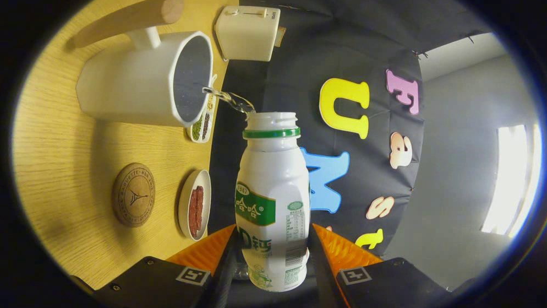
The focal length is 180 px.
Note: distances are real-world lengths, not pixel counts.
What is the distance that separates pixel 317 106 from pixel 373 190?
0.63 meters

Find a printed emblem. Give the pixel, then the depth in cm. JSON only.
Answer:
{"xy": [133, 194], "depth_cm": 17.5}

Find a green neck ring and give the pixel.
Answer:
(272, 134)

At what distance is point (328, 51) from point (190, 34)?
103.0 cm

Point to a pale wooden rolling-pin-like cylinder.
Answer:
(131, 18)

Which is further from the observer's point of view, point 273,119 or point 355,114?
point 355,114

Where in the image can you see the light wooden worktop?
(69, 172)

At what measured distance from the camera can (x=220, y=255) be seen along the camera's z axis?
0.300 feet

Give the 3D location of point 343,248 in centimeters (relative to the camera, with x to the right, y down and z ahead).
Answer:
(4.6, 7.1, 9.8)

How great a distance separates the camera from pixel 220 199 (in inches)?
31.46

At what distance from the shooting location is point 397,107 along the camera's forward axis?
3.048 ft

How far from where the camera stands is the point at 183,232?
0.34 meters

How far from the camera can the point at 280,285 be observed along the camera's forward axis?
0.12 meters

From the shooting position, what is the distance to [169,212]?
30.3cm

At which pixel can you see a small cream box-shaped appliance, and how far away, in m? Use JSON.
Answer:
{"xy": [248, 32], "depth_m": 0.419}

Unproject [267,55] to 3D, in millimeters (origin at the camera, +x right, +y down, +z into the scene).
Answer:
(-25, -414, 574)

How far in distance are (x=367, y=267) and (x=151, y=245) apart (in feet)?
1.02

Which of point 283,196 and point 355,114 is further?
point 355,114

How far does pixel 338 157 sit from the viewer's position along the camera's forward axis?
2.846 ft

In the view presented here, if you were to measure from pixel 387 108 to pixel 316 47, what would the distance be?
1.938ft

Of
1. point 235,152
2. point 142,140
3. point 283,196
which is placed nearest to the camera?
point 283,196

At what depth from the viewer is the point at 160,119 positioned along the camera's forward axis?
0.304 feet
